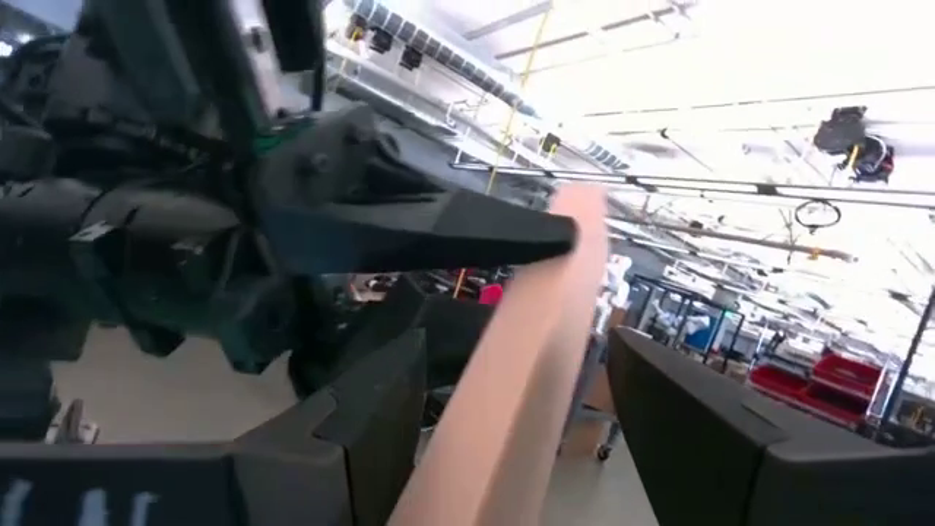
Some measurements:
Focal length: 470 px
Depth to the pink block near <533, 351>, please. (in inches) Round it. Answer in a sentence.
Along the camera's viewing axis, the pink block near <533, 351> is 4 inches out.
